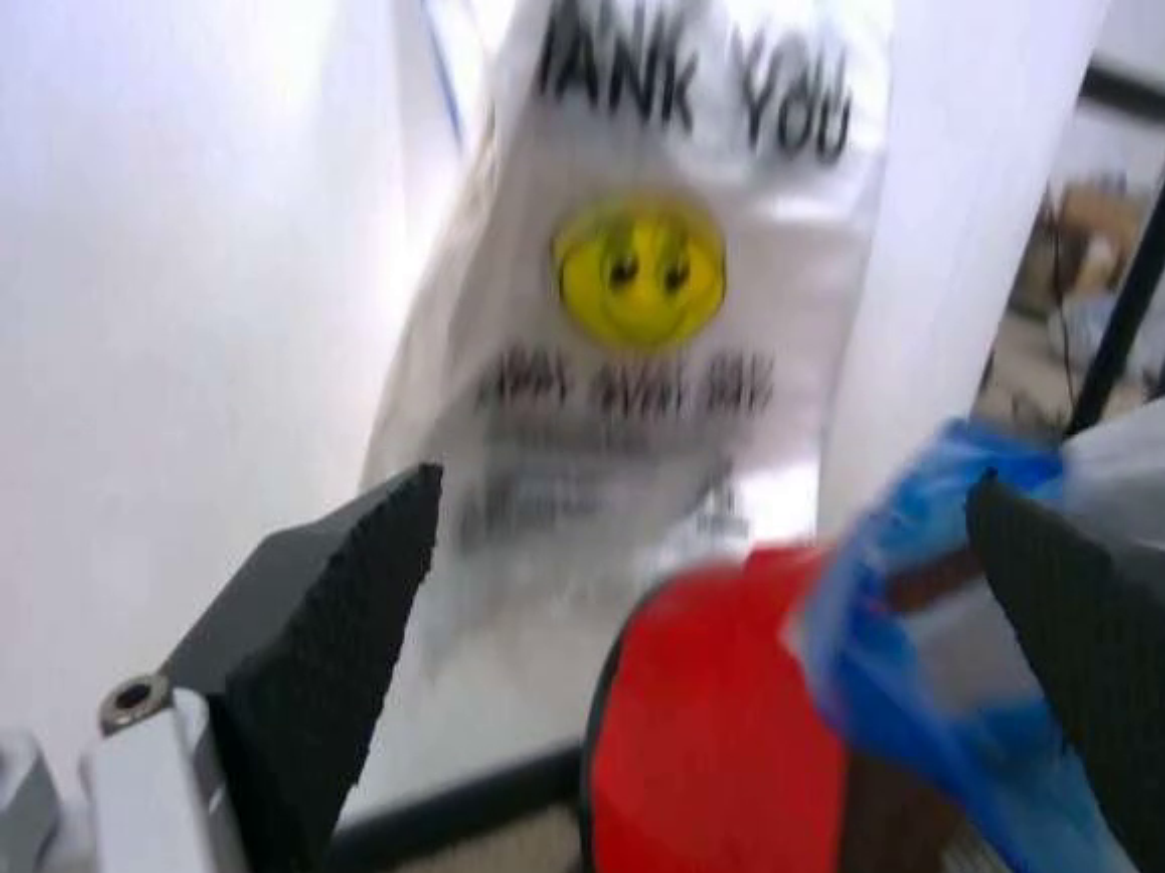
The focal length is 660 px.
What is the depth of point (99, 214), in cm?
27.9
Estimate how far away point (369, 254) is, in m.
0.341
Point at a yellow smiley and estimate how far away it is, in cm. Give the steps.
Location: (636, 260)
Edge pixels: (557, 279), (724, 268)
Size in the image = sqrt((724 - 557)^2 + (279 - 268)^2) = 167 px
Physical size: about 10.4 cm
Distance from the camera = focal length * physical size / size in the image = 660 * 10.4 / 167 = 41.1 cm
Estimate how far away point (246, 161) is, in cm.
29.9
